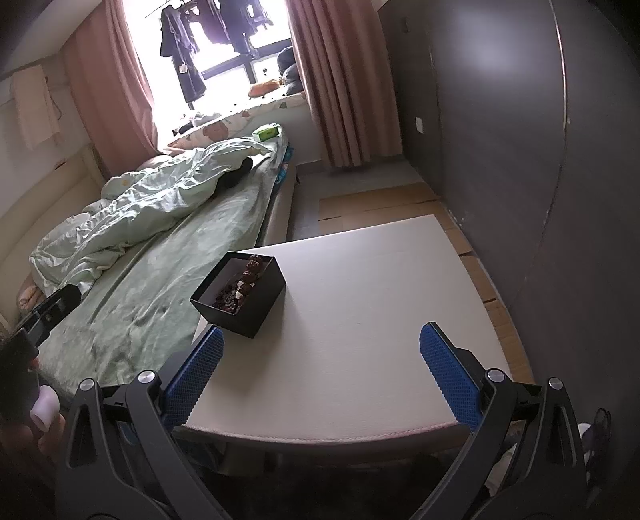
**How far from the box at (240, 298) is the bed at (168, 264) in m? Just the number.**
0.368

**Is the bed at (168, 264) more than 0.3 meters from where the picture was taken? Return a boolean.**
true

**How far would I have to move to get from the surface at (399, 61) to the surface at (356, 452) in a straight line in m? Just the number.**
1.726

